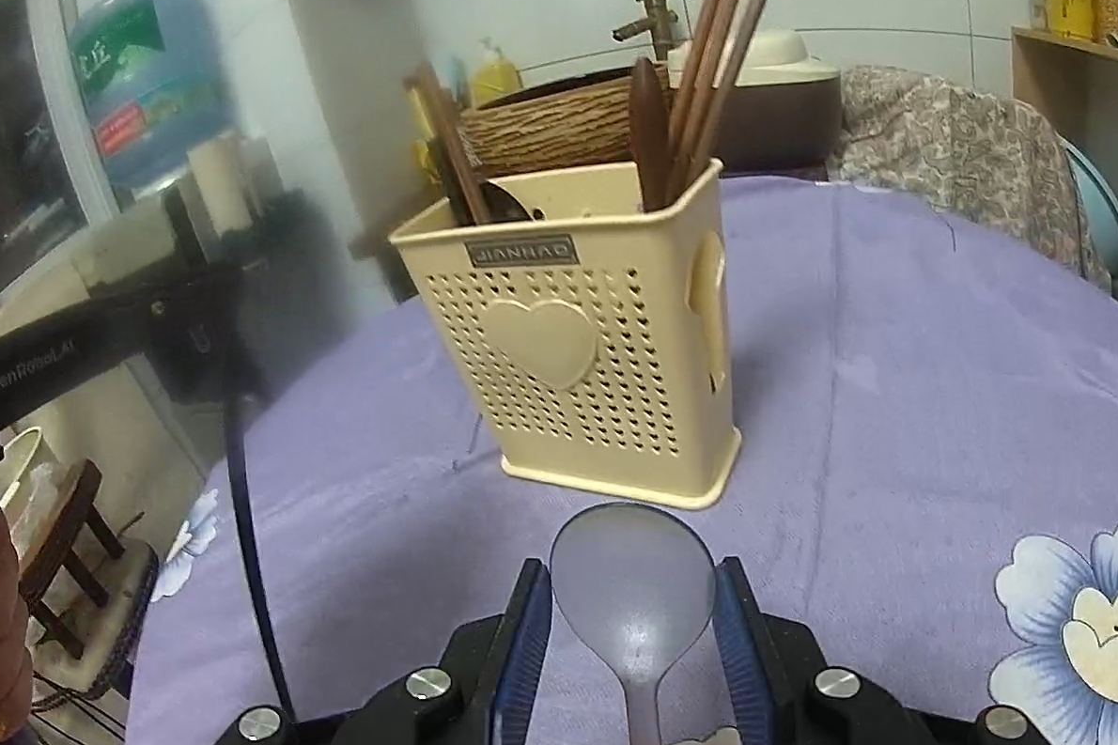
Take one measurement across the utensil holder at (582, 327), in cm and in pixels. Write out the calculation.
Actual size: about 16.7 cm
Edges: (552, 171), (576, 488)
Apparent size = sqrt((576 - 552)^2 + (488 - 171)^2) = 318 px
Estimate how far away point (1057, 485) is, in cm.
23.9
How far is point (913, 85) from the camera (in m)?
0.623
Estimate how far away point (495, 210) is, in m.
0.279
